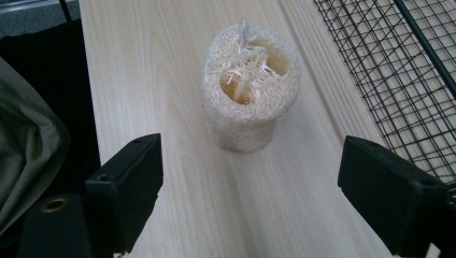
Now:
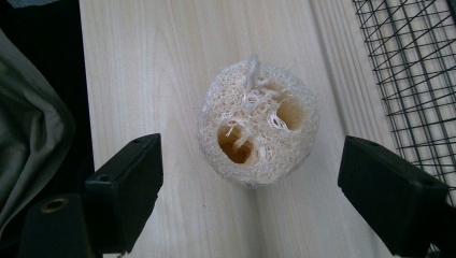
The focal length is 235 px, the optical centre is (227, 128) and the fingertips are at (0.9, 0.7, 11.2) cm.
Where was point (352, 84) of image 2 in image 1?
[323, 64]
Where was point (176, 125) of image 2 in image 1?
[176, 109]
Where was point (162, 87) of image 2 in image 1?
[161, 79]
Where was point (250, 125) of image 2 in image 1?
[245, 72]
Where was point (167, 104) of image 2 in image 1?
[165, 93]
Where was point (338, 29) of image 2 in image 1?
[305, 23]
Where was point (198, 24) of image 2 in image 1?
[188, 26]
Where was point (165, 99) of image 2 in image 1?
[163, 89]
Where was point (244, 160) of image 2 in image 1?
[244, 103]
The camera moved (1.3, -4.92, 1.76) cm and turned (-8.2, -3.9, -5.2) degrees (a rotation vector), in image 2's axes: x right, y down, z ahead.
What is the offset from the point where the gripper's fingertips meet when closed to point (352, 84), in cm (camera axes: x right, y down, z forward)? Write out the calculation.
Same point in image 1: (323, 64)
Lens distortion: small
Without the rotation = (323, 64) rotated by (8.2, 3.9, 5.2) degrees = (355, 34)
Disparity in y = 34 - 84 = -50 px
Pixels from centre = 34 - 128 = -94 px
Depth = (focal length * move down - pixels from centre * move ahead) / disparity = (235 * (-4.92) - (-94) * 1.76) / (-50) = (-1156.2 - (-165.44)) / (-50) = -990.76 / (-50) = 19.8 cm
Right of the camera = (x - centre x) * depth / focal length = (352 - 227) * 19.8 / 235 = 10.5 cm
Down from the camera = (y - centre y) * depth / focal length = (84 - 128) * 19.8 / 235 = -3.7 cm
Offset = (right, down, depth) - fingertips = (10.5, -3.7, 19.8) - (0.9, 0.7, 11.2) = (9.6, -4.4, 8.6) cm
Would the fingertips close on that exact spot? no
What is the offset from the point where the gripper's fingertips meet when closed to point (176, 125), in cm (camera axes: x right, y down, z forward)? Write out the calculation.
Same point in image 1: (176, 109)
Lens distortion: small
Without the rotation = (176, 109) rotated by (8.2, 3.9, 5.2) degrees = (195, 71)
Disparity in y = 71 - 125 = -54 px
Pixels from centre = 71 - 128 = -57 px
Depth = (focal length * move down - pixels from centre * move ahead) / disparity = (235 * (-4.92) - (-57) * 1.76) / (-54) = (-1156.2 - (-100.32)) / (-54) = -1055.88 / (-54) = 19.6 cm
Right of the camera = (x - centre x) * depth / focal length = (176 - 227) * 19.6 / 235 = -4.3 cm
Down from the camera = (y - centre y) * depth / focal length = (125 - 128) * 19.6 / 235 = -0.3 cm
Offset = (right, down, depth) - fingertips = (-4.3, -0.3, 19.6) - (0.9, 0.7, 11.2) = (-5.2, -1.0, 8.4) cm
Would the fingertips close on that exact spot? no
